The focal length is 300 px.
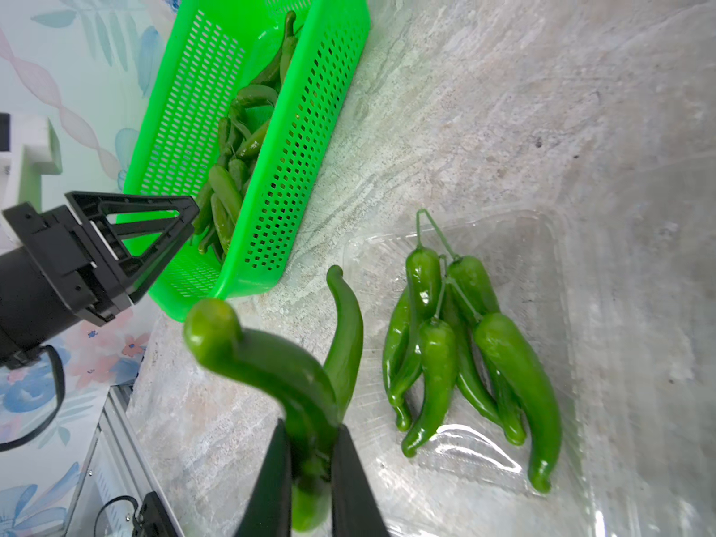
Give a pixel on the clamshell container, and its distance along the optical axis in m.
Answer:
[526,260], 0.218 m

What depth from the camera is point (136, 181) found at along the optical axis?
35.3 cm

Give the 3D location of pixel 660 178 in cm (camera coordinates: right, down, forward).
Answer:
(16.9, -4.7, 19.5)

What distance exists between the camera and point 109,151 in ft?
1.269

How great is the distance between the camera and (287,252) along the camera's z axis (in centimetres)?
30.4

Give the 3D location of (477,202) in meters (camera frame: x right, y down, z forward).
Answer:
(0.087, -0.046, 0.239)

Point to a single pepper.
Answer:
(270, 357)

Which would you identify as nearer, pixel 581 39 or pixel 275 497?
pixel 275 497

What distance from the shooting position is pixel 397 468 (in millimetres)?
232

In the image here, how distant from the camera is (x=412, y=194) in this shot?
265 millimetres

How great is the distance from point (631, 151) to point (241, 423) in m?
0.381

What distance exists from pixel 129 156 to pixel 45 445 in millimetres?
456

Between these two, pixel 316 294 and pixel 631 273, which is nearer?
pixel 631 273

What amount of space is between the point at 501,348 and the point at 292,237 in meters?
0.209

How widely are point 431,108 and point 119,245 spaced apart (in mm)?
262

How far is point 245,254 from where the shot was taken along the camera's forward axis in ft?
0.804

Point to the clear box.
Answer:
(559,260)

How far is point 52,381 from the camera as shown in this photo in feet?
1.324

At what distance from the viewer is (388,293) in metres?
0.260

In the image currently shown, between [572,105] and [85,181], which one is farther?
[85,181]
